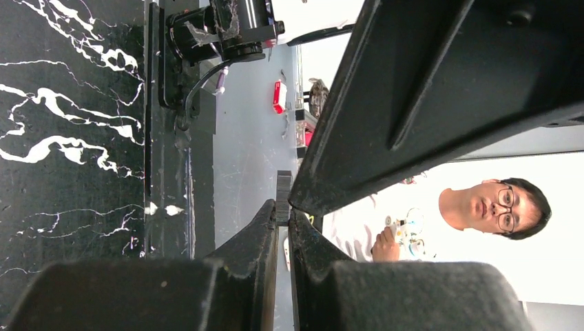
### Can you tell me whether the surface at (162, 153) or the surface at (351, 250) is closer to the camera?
the surface at (162, 153)

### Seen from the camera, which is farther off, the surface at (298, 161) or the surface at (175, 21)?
the surface at (298, 161)

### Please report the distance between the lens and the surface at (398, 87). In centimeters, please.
approximately 8.7 centimetres

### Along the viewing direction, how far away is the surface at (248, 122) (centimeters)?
approximately 58.1 centimetres

